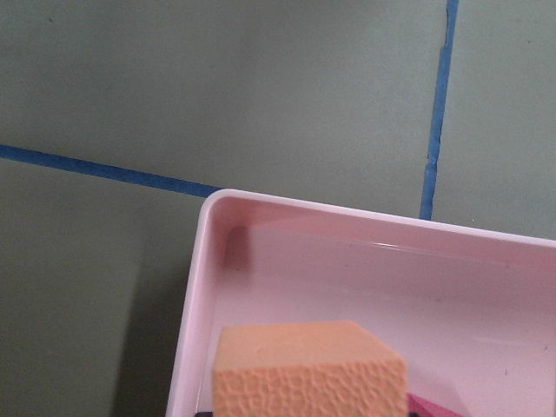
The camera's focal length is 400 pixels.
**Measure the surface at 384,197 to the surface at 69,32, straight line. No need to be exact. Answer in a sentence.**
distance from the surface at 384,197 to the surface at 69,32 is roughly 0.28 meters

**what depth is the surface at 205,363 at
No need to be exact. Answer in a sentence.**
The camera is separated from the surface at 205,363 by 0.30 meters.

**Can you estimate how far the surface at 455,18 is from the surface at 205,363? No need to be exact. Answer in a sentence.**
The real-world distance between the surface at 205,363 and the surface at 455,18 is approximately 0.35 meters.

